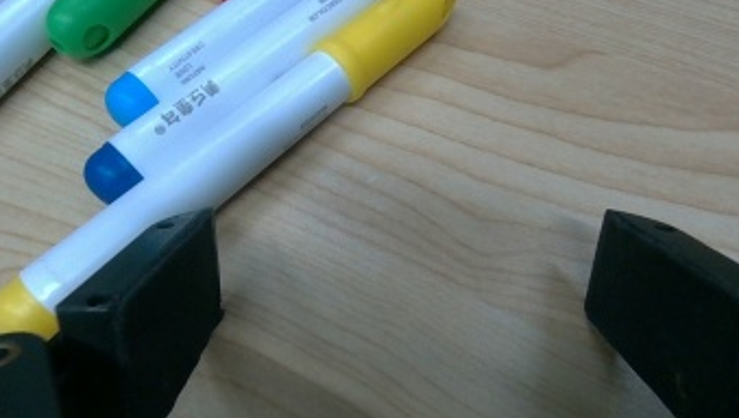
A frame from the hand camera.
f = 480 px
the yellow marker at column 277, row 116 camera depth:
11.0 centimeters
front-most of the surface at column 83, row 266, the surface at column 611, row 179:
The surface at column 83, row 266
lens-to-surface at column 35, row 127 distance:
12.4 centimeters
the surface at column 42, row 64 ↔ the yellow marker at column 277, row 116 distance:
8.0 centimeters
